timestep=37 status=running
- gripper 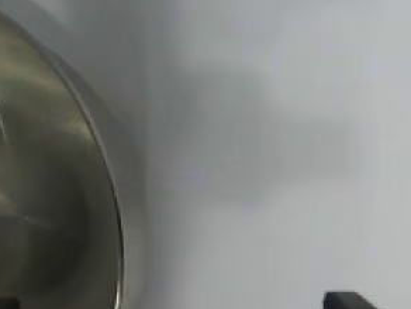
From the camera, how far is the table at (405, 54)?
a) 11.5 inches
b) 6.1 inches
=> a) 11.5 inches
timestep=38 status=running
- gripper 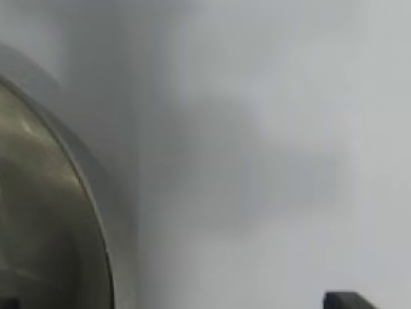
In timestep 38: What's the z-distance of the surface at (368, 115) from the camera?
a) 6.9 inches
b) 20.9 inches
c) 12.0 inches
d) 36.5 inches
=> c) 12.0 inches
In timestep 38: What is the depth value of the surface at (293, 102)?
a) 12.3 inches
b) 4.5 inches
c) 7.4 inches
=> a) 12.3 inches
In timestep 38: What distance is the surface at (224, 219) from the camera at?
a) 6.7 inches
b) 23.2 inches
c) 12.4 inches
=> c) 12.4 inches
